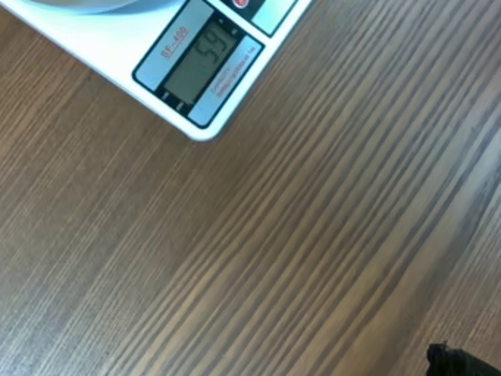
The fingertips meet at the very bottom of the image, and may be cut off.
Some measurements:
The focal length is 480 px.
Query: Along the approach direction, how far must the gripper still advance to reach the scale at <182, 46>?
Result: 22.7 centimetres
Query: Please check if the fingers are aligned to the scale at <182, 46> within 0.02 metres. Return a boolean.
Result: False
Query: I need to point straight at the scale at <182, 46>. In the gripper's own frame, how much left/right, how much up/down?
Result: 2.0 centimetres left / 2.9 centimetres up
